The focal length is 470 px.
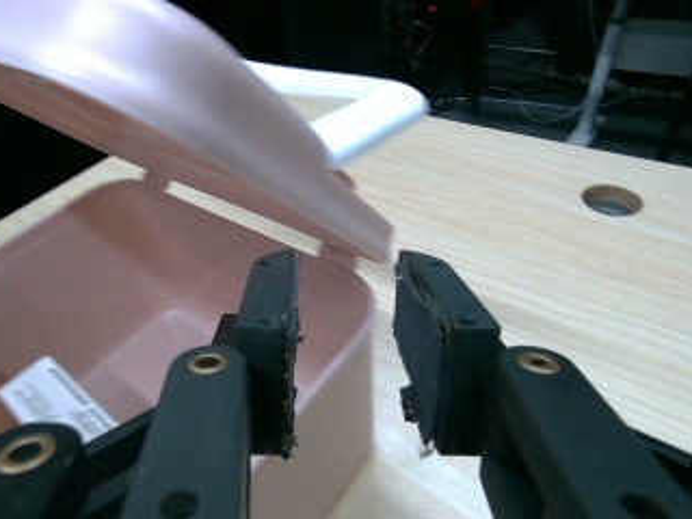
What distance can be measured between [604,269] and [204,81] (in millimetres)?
371

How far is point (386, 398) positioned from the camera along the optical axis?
0.315m

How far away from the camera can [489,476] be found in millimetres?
75

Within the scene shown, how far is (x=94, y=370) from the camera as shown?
0.340m

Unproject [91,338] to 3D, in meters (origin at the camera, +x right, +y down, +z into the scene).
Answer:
(-0.188, 0.058, 0.331)

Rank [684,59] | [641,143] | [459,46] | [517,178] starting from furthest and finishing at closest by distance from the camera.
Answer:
[459,46], [641,143], [684,59], [517,178]

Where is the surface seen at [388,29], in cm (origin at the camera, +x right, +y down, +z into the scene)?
(15.0, -84.0, 172.5)

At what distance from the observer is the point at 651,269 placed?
38.7 centimetres

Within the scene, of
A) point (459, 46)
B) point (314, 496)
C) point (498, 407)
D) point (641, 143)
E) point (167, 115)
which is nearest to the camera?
point (498, 407)

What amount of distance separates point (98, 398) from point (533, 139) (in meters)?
0.502

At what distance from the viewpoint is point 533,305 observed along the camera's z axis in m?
0.367

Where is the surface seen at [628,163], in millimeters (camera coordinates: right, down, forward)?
(283, -97, 497)

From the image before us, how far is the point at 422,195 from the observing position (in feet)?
1.570

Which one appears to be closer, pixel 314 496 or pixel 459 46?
pixel 314 496

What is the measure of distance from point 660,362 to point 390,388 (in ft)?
0.582

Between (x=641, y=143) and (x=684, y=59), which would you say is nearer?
(x=684, y=59)

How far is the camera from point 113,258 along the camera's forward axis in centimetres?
32.2

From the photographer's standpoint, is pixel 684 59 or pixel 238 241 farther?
pixel 684 59

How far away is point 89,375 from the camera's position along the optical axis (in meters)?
0.337

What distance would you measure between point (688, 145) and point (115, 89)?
6.533ft

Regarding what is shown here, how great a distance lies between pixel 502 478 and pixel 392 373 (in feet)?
0.859

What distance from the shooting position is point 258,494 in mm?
168

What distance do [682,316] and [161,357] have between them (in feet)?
1.243
